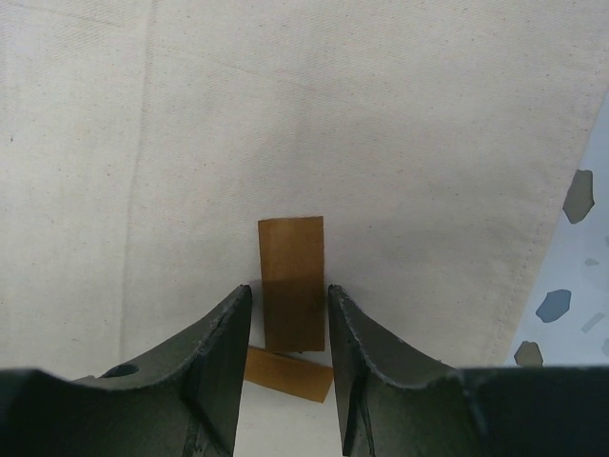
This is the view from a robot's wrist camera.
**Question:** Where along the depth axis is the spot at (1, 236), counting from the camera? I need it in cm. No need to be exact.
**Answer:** 15 cm from the camera.

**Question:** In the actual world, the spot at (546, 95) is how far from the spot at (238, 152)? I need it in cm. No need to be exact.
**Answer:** Somewhere around 11 cm.

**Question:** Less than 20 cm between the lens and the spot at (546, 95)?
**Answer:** yes

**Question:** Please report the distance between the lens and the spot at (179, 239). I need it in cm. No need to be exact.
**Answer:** It's about 15 cm away.

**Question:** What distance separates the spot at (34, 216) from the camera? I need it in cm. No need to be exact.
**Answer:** 15 cm.

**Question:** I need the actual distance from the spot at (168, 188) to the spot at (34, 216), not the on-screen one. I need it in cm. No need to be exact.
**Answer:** Roughly 6 cm.

